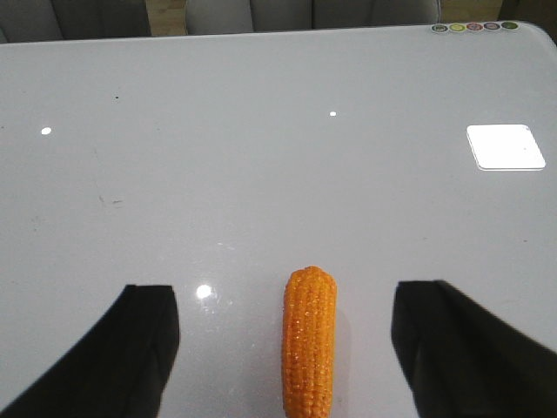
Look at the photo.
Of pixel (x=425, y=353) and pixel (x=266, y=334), pixel (x=266, y=334) is lower.
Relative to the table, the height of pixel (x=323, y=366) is 1.5 inches.
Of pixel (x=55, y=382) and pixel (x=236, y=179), pixel (x=55, y=382) is higher.
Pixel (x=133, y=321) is 11.1 inches above the table.
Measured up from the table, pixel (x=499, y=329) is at 11.3 inches.
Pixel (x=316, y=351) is 1.6 inches above the table.
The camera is 14.6 inches above the table.
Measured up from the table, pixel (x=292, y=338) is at 1.6 inches.
